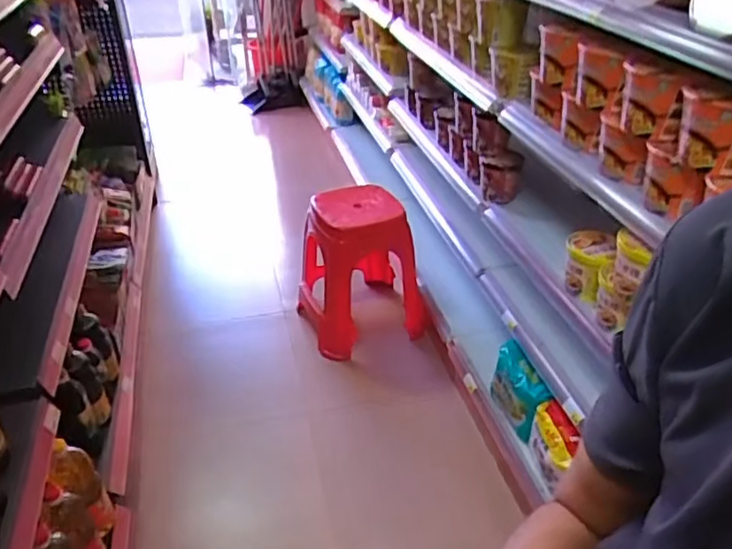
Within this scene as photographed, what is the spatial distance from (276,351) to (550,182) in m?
0.939

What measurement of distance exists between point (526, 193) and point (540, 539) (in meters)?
1.321

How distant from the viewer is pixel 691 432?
0.899ft

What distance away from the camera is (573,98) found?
1154mm

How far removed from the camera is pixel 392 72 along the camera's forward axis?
7.775ft

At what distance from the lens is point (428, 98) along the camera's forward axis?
1.944 meters

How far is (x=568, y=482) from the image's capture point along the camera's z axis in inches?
16.29

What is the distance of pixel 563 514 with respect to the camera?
0.406m

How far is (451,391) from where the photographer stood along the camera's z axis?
1890 mm

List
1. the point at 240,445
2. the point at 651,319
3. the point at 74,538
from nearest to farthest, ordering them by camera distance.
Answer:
the point at 651,319 → the point at 74,538 → the point at 240,445

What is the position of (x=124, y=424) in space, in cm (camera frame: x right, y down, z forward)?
(-59.4, 36.9, 153.6)

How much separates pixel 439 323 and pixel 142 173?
4.175 ft

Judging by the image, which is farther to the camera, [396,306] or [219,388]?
[396,306]

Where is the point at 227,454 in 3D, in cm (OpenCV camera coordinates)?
(-37.1, 48.4, 167.7)

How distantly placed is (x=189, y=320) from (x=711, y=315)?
185.0 centimetres

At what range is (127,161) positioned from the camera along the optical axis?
89.00 inches

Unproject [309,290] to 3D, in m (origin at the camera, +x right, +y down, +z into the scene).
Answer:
(-0.180, 0.052, 1.982)

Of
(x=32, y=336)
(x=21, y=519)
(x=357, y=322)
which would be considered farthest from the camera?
(x=357, y=322)

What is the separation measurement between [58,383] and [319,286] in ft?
3.185

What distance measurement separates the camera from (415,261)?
1.874 meters

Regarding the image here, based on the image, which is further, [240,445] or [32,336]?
[240,445]

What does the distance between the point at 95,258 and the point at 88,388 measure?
0.532 metres
